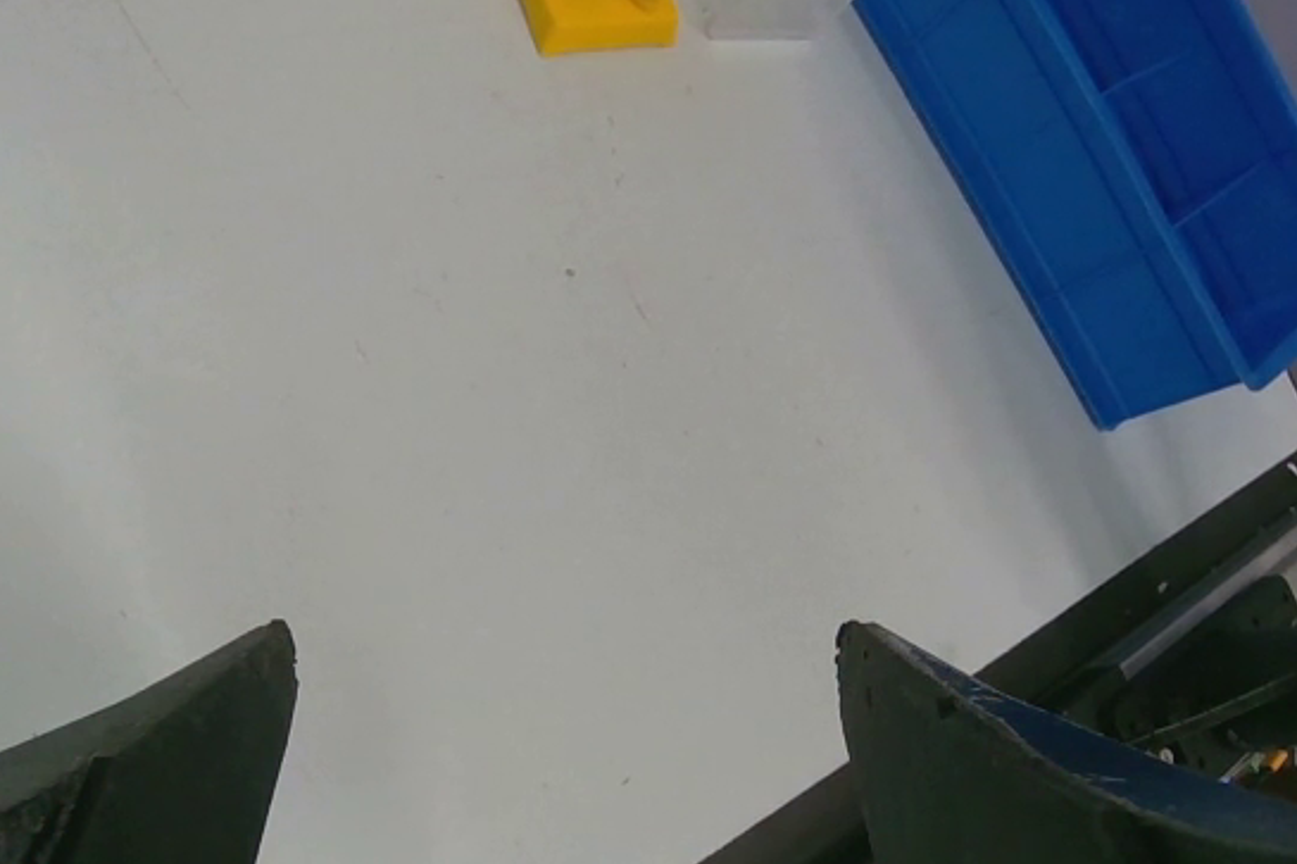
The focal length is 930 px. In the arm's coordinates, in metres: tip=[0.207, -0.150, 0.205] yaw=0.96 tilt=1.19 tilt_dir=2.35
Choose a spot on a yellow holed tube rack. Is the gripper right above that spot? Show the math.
Yellow holed tube rack: at (581, 3)
Where the gripper would land: (335, 724)
Offset right in the image ≈ 0.088 m
Offset up in the image ≈ 0.325 m
Image right, in the arm's axes = (cos(yaw), sin(yaw)) = (cos(0.96), sin(0.96)) = (0.574, 0.819)
Image up, in the arm's axes = (-sin(yaw), cos(yaw)) = (-0.819, 0.574)
Move = offset right × image right + offset up × image up = 0.088 × (0.574, 0.819) + 0.325 × (-0.819, 0.574) = (-0.216, 0.259) m
New position = tip + move = (0.207, -0.150) + (-0.216, 0.259) = (-0.009, 0.109) m
Length of the move = √((-0.216)² + 0.259²) = 0.337 m
Lined up (within 0.02 m)? 0.337 ≥ 0.02, so no
